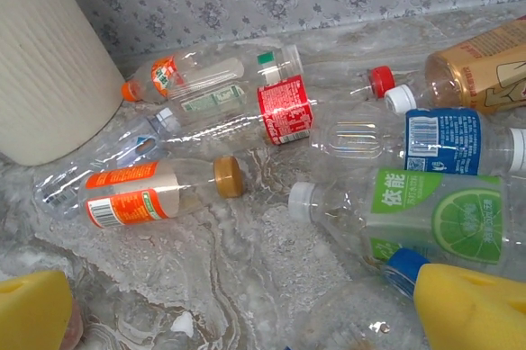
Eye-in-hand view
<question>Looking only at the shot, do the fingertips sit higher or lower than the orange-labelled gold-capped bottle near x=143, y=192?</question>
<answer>lower</answer>
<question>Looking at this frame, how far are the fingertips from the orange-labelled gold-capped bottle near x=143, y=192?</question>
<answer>0.250 m</answer>
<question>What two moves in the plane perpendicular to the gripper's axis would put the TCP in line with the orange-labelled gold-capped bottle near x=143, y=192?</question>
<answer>0.089 m to the left, then 0.101 m down</answer>
